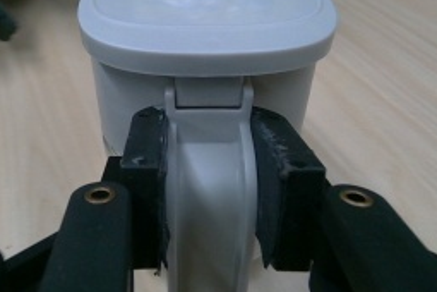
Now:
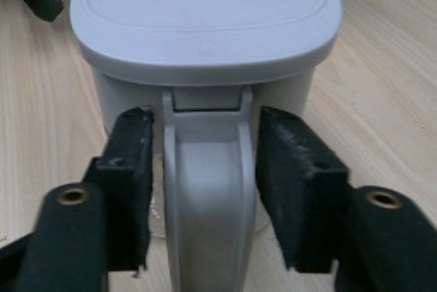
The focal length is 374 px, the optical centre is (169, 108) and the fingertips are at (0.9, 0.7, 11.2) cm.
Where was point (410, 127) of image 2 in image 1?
[352, 130]
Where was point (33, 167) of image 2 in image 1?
out of view
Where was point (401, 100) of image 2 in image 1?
[344, 104]
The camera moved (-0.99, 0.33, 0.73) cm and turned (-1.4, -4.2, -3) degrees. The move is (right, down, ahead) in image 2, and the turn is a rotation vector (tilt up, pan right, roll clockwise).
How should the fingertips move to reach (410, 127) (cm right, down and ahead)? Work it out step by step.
In image 1: (352, 130)
Lens distortion: small
Corrected for the turn = (352, 130) rotated by (1.4, 4.2, 3) degrees = (386, 132)
Disparity in x = 386 - 410 = -24 px
Pixels from centre = 386 - 169 = 217 px
Depth = (focal length * move right - pixels from centre * move ahead) / disparity = (374 * (-0.99) - 217 * 0.73) / (-24) = (-370.26 - 158.41) / (-24) = -528.67 / (-24) = 22.0 cm
Right of the camera = (x - centre x) * depth / focal length = (410 - 169) * 22.0 / 374 = 14.2 cm
Down from the camera = (y - centre y) * depth / focal length = (127 - 108) * 22.0 / 374 = 1.1 cm
Offset = (right, down, depth) - fingertips = (14.2, 1.1, 22.0) - (0.9, 0.7, 11.2) = (13.3, 0.4, 10.8) cm
Between the fingers? no
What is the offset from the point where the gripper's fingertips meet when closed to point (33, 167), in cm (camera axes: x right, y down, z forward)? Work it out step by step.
In image 1: out of view, so can't triangulate
Depth ~ 20.5 cm
Right of the camera = (x - centre x) * depth / focal length = (33 - 169) * 20.5 / 374 = -7.5 cm
Down from the camera = (y - centre y) * depth / focal length = (167 - 108) * 20.5 / 374 = 3.2 cm
Offset = (right, down, depth) - fingertips = (-7.5, 3.2, 20.5) - (0.9, 0.7, 11.2) = (-8.4, 2.5, 9.3) cm
Between the fingers? no
